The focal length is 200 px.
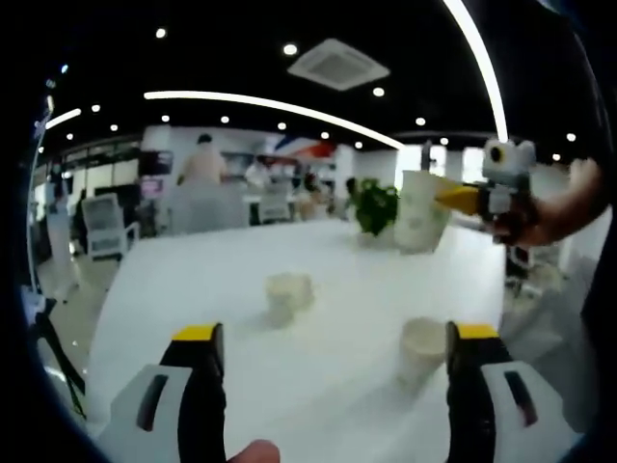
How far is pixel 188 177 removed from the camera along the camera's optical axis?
191.6cm

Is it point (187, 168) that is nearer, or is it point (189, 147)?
point (187, 168)

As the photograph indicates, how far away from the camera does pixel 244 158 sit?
185.89 inches

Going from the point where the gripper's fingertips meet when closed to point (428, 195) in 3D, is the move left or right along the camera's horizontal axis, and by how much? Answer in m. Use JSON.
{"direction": "right", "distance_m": 0.101}

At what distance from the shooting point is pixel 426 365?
177 mm

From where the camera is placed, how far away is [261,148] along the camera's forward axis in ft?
16.308

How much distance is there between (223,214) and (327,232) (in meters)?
0.592

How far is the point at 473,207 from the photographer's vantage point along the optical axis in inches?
6.91

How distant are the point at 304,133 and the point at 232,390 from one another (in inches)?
251.20

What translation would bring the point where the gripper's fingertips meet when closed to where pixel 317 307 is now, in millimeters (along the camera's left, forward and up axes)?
(23, 307, -102)

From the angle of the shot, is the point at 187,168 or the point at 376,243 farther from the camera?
the point at 187,168

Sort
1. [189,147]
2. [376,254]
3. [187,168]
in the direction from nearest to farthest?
[376,254], [187,168], [189,147]

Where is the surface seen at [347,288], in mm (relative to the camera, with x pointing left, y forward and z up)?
(-47, 523, -134)

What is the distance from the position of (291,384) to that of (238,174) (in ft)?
17.338

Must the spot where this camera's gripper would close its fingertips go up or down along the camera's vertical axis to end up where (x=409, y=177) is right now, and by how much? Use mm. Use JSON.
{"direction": "up", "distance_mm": 113}

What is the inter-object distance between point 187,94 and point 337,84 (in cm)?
244.6

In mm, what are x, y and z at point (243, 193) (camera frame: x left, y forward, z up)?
(498, 1101, 253)

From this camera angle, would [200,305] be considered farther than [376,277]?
No

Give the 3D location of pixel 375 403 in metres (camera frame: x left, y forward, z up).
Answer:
(-0.061, 0.200, -0.219)

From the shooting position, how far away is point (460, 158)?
440.0 cm

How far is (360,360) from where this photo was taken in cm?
28.4

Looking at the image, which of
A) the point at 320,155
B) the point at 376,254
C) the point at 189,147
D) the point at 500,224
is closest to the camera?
the point at 500,224

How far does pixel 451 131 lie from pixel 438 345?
519.5cm

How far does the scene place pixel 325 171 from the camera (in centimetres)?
625.3

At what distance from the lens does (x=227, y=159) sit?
4.429 metres

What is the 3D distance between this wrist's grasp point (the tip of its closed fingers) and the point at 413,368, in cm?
15.5

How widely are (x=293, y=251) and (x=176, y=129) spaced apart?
5143mm
